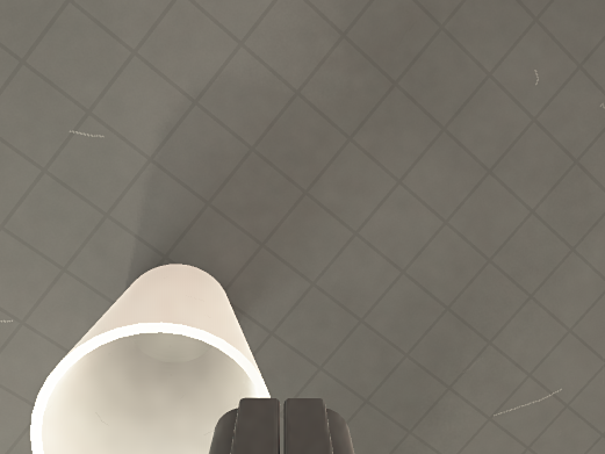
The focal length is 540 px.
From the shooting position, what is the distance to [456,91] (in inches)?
9.67

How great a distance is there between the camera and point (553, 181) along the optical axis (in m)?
0.264

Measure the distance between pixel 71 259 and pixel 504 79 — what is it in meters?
0.212

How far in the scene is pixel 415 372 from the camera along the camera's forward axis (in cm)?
27.5

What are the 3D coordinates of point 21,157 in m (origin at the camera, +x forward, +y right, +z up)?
(0.221, -0.118, 0.029)

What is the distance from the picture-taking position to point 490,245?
266 millimetres

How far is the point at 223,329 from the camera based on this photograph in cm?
16.9

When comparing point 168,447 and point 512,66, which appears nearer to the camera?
point 168,447

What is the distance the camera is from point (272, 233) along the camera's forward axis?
24.7cm

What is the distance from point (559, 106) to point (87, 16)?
21.3cm

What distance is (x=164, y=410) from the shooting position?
8.56 inches

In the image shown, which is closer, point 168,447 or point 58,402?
point 58,402

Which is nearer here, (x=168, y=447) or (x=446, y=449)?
(x=168, y=447)

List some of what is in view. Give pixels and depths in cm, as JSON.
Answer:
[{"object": "cup", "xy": [144, 394], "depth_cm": 22.2}]

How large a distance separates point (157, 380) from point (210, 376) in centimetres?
2.4

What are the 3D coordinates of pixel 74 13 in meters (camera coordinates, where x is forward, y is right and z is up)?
(0.213, -0.092, 0.086)

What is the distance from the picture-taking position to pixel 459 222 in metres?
0.261

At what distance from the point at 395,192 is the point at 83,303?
0.499 feet
